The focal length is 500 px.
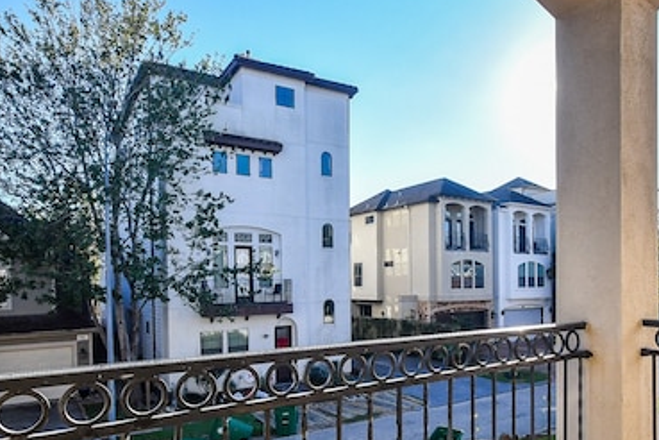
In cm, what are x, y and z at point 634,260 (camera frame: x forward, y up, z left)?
(182, -16, -123)

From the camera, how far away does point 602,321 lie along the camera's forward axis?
1821 mm

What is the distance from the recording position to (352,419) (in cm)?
993

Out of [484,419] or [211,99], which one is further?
[211,99]

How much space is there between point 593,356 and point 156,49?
10.8 metres

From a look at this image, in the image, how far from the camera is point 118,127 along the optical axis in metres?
10.7

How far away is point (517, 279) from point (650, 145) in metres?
16.2

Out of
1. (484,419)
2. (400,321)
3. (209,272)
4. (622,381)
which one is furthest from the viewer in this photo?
(400,321)

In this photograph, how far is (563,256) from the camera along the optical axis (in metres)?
2.01

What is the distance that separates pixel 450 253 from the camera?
1620 centimetres

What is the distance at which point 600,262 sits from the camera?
72.8 inches

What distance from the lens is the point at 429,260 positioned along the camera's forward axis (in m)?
16.1

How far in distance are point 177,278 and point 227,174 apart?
2.53m

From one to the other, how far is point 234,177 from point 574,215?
10361mm

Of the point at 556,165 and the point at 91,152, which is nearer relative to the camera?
the point at 556,165

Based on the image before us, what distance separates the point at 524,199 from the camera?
17.3 meters

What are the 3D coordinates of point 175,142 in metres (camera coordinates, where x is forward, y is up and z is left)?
(10.78, 1.46, 2.92)

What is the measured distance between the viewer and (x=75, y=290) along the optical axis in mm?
10520

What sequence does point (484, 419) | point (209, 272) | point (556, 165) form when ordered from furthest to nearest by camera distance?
point (209, 272) → point (484, 419) → point (556, 165)

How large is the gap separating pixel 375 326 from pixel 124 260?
355 inches

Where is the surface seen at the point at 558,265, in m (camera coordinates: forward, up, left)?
(1.99, -0.19, -0.98)

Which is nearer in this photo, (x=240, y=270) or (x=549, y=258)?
(x=240, y=270)

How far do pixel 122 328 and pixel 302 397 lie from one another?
10.8 m
